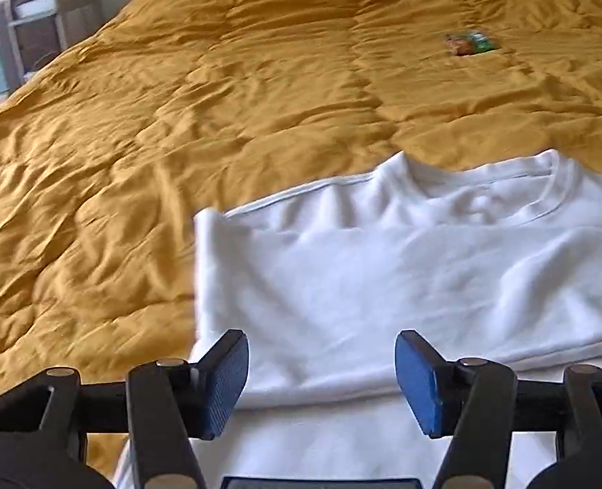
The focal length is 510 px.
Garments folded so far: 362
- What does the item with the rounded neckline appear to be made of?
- It appears to be made of soft fabric.
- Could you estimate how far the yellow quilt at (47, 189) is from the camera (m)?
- 0.52 m
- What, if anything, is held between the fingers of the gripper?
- Nothing appears to be held.
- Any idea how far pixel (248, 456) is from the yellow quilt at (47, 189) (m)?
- 0.41 m
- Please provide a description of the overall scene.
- A white garment with a rounded neckline lies partly folded on a mustard-yellow quilted cover. Two black gripper fingers with blue inner pads extend into view from the bottom of the photo. A small, colourful item lies farther back on the cover.
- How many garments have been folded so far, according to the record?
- According to the record, 362 garments have been folded so far.
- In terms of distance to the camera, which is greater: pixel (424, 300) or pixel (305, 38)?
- pixel (305, 38)
